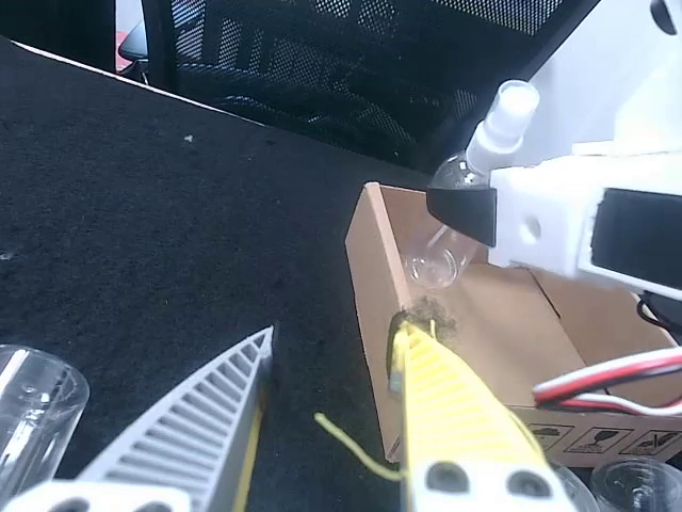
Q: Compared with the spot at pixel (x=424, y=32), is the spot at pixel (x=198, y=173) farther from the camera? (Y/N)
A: N
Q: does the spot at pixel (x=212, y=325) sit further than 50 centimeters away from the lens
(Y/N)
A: N
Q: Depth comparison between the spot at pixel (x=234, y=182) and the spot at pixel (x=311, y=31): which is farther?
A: spot at pixel (x=311, y=31)
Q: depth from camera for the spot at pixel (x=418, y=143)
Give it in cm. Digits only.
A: 66.9
